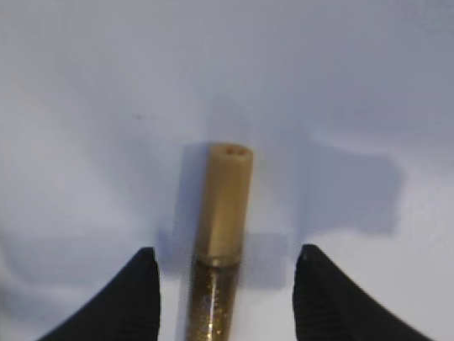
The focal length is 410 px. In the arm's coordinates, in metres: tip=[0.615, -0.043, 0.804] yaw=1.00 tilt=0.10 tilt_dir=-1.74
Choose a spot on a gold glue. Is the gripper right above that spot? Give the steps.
Gold glue: at (219, 263)
Going straight down, the gripper lands at: (224, 257)
Gap right in the picture ≈ -0.001 m
Gap up in the picture ≈ 0.003 m
Picture right, in the arm's axes = (cos(yaw), sin(yaw)) = (cos(1.00), sin(1.00)) = (0.540, 0.841)
Picture up, in the arm's axes = (-sin(yaw), cos(yaw)) = (-0.841, 0.540)
Move = gap right × picture right + gap up × picture up = -0.001 × (0.540, 0.841) + 0.003 × (-0.841, 0.540) = (-0.003, 0.001) m
Target = tip + move = (0.615, -0.043) + (-0.003, 0.001) = (0.612, -0.042) m
Distance to move = √((-0.003)² + 0.001²) = 0.003 m
Lined up (within 0.02 m)? 0.003 < 0.02, so yes
